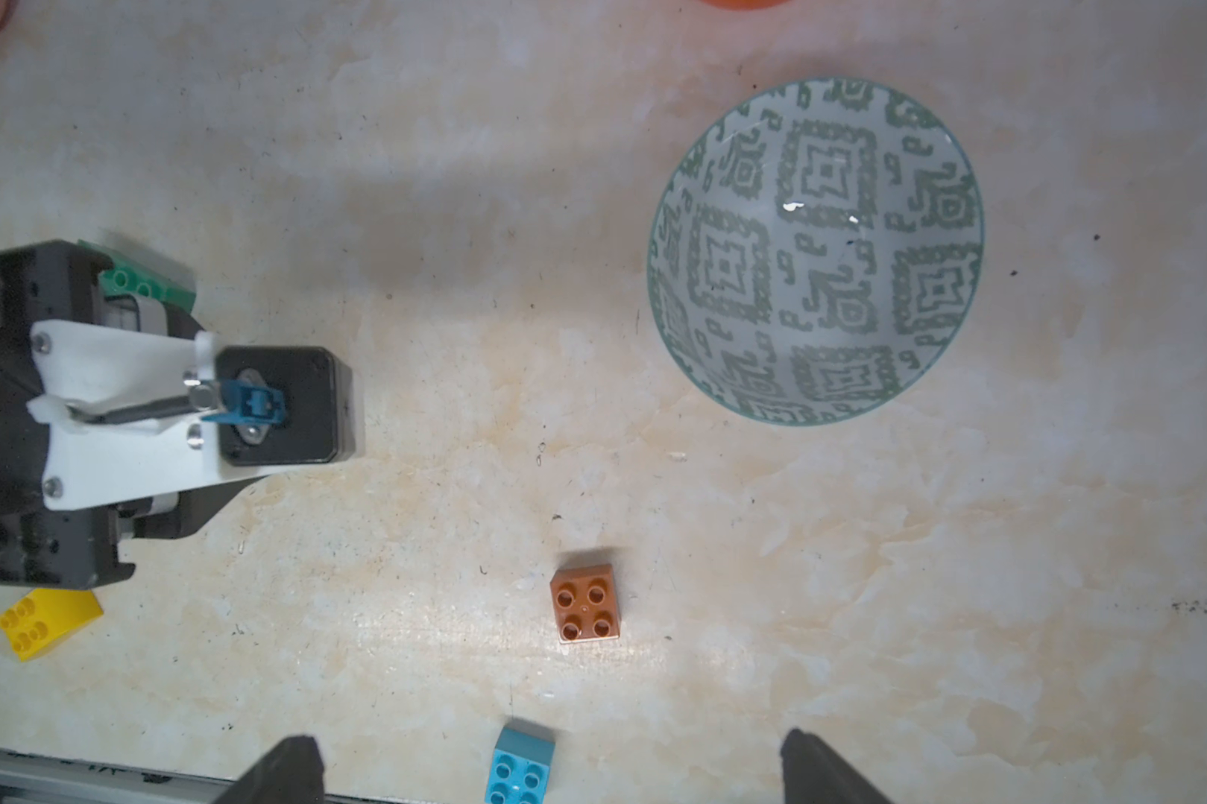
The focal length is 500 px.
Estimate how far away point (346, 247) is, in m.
0.275
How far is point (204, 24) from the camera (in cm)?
27.6
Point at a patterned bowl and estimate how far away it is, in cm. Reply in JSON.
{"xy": [818, 226], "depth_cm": 21.2}
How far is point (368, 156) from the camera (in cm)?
26.7
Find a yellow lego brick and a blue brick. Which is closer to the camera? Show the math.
Yellow lego brick: at (48, 615), depth ≈ 31.8 cm
Blue brick: at (520, 755), depth ≈ 27.0 cm
Compare the depths: 27.0 < 31.8
Closer to the camera: blue brick
